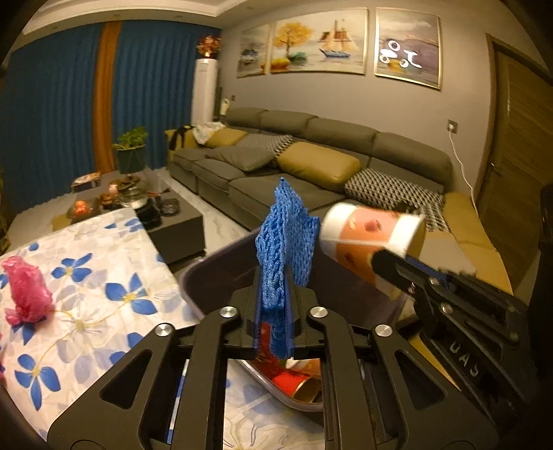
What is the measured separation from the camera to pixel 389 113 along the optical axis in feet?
4.565

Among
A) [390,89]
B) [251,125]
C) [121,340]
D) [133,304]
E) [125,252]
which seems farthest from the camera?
[251,125]

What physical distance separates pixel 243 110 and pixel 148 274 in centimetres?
258.7

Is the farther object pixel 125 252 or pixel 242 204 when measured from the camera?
pixel 242 204

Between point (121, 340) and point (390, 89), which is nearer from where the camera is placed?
point (121, 340)

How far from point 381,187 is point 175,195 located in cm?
121.6

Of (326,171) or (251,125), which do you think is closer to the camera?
(326,171)

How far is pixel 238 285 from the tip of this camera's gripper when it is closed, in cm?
19.7

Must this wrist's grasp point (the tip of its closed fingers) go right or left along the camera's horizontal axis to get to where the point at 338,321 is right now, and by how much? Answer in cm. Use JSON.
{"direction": "right", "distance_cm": 2.4}

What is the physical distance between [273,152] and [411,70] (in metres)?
1.432

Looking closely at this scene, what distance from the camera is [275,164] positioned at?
175.0cm

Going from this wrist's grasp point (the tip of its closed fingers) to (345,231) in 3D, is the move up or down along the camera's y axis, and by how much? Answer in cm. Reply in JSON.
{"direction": "up", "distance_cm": 2.6}

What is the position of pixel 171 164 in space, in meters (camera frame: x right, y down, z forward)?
(-1.261, -0.682, 2.316)

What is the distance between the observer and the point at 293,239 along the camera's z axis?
0.142 m

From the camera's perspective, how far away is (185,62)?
7.620 ft

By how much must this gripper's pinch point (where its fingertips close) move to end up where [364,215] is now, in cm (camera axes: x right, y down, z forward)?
(6.9, -3.9, 1.8)

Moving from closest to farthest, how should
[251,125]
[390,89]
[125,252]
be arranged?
[125,252] < [390,89] < [251,125]

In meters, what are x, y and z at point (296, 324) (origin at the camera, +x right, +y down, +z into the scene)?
(0.008, 0.038, 0.070)

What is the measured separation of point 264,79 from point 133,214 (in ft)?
8.093

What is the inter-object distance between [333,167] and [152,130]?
8.633 feet

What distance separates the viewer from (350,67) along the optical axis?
145.6 centimetres

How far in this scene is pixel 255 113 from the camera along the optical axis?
7.296ft

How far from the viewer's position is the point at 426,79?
1.038m

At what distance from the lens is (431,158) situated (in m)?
1.146

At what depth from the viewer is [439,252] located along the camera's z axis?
408 mm

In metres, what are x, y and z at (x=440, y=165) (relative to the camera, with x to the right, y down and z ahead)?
(1.185, -0.386, 1.111)

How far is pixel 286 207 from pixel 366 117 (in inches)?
71.86
